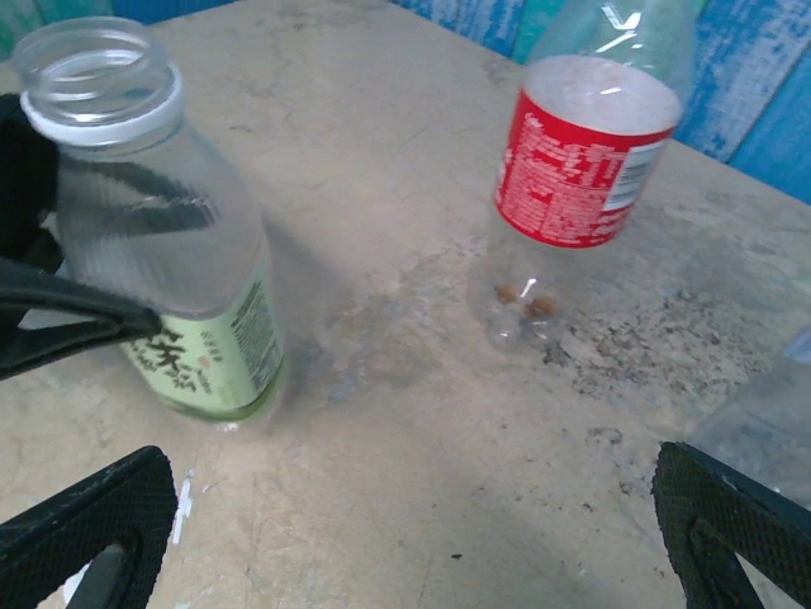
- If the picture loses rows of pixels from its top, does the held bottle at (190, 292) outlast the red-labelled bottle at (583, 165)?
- yes
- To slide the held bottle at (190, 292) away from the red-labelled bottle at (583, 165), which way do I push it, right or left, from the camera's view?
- left
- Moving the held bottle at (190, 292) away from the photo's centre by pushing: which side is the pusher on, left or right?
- right
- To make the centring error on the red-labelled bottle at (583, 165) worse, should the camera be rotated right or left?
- left
